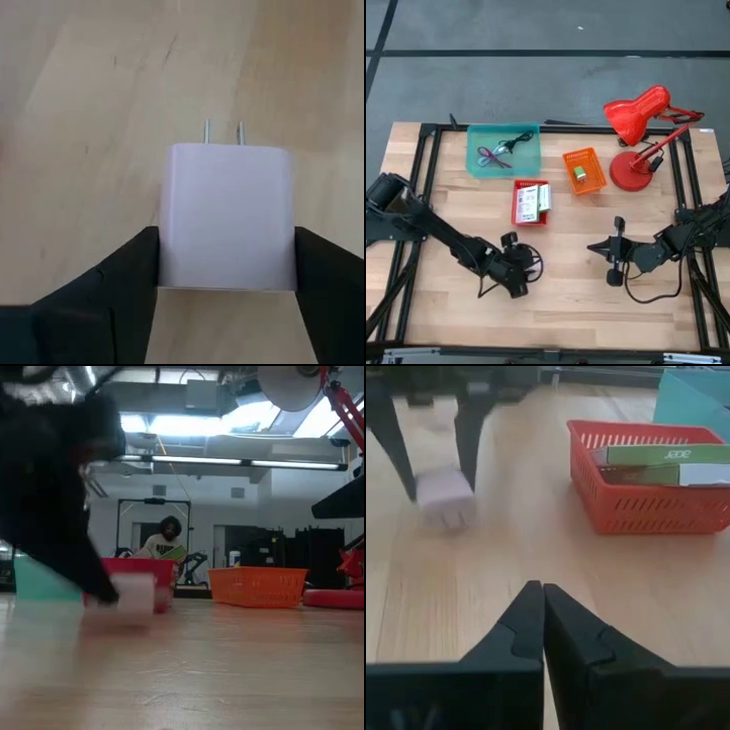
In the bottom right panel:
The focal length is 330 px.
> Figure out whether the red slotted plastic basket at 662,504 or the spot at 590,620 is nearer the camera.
The spot at 590,620 is closest.
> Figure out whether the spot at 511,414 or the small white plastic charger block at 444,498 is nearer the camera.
The small white plastic charger block at 444,498 is closest.
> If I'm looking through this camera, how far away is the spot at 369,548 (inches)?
Around 9.0 inches.
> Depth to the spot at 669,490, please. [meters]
About 0.252 meters from the camera.
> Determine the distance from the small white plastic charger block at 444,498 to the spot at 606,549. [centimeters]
About 13.5 centimeters, straight-line.
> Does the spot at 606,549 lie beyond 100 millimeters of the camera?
Yes.
